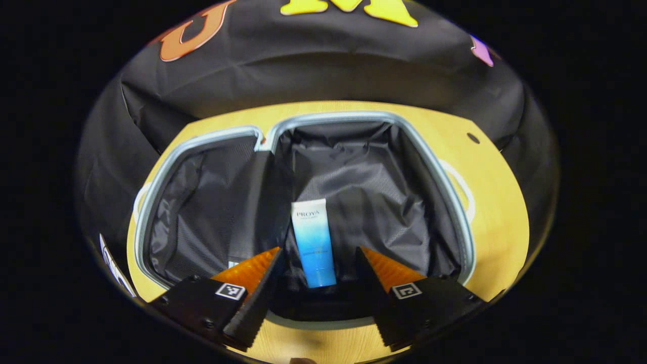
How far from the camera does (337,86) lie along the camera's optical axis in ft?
1.167

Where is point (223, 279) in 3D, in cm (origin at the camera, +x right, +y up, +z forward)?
(-6.3, -6.9, 7.0)

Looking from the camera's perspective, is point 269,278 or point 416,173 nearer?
point 269,278

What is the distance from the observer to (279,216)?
0.184 meters

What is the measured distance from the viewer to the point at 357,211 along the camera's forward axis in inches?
8.47

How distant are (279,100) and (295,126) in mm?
233

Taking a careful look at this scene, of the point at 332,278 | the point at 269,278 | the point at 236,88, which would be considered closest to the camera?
the point at 269,278

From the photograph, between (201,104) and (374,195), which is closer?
(374,195)

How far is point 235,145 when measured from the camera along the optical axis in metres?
0.242

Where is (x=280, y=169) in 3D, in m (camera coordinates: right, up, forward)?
(-0.059, 0.024, 0.220)

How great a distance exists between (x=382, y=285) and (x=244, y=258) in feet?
0.376

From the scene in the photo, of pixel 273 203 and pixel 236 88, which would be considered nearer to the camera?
pixel 273 203

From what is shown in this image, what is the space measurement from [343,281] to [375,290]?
0.359 ft

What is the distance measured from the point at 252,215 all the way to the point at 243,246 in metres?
0.038

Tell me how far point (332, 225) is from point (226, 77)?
19.47 inches

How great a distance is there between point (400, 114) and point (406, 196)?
1.001 ft

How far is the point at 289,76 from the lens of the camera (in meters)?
0.321

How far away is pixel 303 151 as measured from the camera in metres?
0.280

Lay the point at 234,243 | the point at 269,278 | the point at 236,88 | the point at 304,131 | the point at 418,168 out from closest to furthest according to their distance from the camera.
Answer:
the point at 269,278 < the point at 234,243 < the point at 418,168 < the point at 304,131 < the point at 236,88

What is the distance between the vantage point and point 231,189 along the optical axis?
19.3 centimetres

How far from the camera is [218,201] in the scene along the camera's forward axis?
186mm

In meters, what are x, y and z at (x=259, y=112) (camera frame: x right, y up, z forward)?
(-0.182, 0.231, 0.393)

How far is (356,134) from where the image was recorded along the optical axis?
0.269 meters
